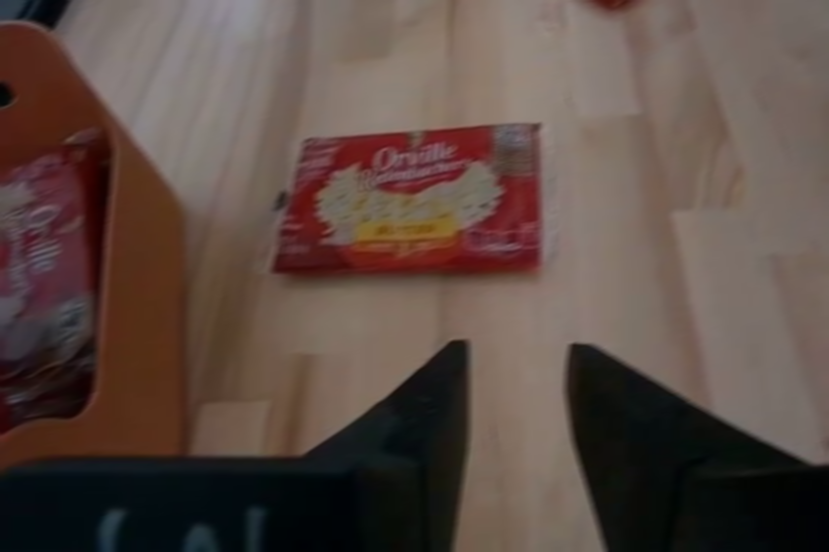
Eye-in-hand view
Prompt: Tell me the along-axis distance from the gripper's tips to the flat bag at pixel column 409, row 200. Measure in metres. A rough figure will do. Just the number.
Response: 0.20

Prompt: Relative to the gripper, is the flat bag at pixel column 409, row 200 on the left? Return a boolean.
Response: true

